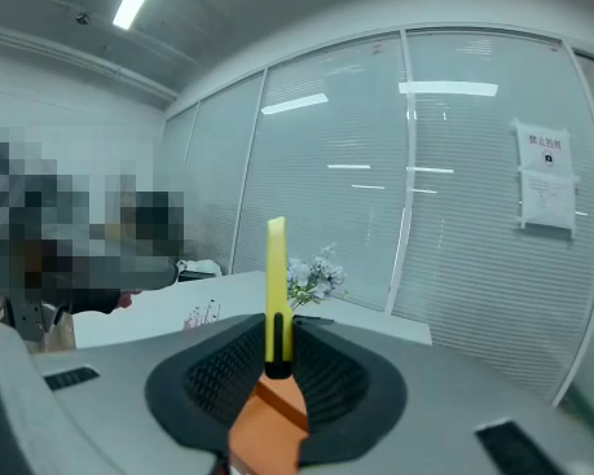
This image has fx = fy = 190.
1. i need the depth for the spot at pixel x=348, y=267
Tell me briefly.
Somewhere near 3.4 ft.
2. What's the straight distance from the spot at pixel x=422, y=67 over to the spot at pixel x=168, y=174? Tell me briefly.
They're about 9.8 ft apart.
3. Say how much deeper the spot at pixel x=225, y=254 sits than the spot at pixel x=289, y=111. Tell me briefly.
1.1 ft behind.
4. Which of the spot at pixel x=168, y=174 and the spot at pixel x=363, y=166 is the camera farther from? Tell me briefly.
The more distant is the spot at pixel x=168, y=174.
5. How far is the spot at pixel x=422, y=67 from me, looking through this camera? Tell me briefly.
About 2.5 ft.
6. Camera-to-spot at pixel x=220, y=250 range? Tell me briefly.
5.3 ft or so.
